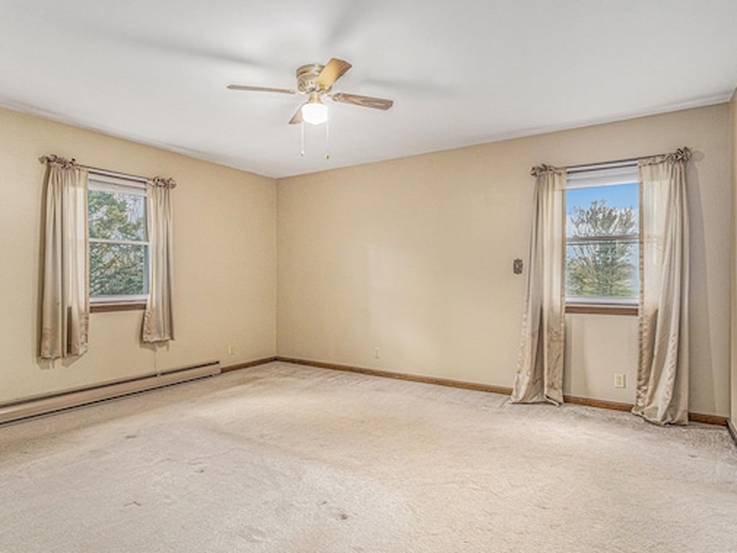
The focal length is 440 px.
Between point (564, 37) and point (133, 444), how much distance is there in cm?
386

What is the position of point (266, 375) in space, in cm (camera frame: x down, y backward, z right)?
(122, -533, -126)

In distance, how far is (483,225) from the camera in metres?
4.68

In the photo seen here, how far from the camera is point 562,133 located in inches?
169

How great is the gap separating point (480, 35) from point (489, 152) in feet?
7.02

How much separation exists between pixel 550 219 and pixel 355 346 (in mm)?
2723

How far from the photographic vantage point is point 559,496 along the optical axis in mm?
2439

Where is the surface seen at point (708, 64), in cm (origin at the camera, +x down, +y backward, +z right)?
(-139, -301, 223)

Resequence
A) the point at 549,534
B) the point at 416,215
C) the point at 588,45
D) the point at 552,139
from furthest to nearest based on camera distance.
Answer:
the point at 416,215 → the point at 552,139 → the point at 588,45 → the point at 549,534

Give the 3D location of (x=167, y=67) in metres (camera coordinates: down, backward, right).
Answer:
(-1.39, -2.89, -1.35)

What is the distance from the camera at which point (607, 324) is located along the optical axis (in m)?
4.06

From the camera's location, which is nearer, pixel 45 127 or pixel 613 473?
pixel 613 473

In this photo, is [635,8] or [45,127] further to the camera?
[45,127]

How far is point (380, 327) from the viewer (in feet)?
17.6

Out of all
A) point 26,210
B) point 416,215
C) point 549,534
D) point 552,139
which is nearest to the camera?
point 549,534

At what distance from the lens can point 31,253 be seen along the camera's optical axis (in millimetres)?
3660

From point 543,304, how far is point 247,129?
10.6 feet

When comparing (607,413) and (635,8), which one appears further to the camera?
(607,413)

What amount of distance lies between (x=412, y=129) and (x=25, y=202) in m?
3.48

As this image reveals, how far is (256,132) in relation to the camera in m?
4.21

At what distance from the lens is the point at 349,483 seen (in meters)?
2.55

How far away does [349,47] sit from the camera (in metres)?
2.70

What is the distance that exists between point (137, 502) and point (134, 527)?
252 millimetres
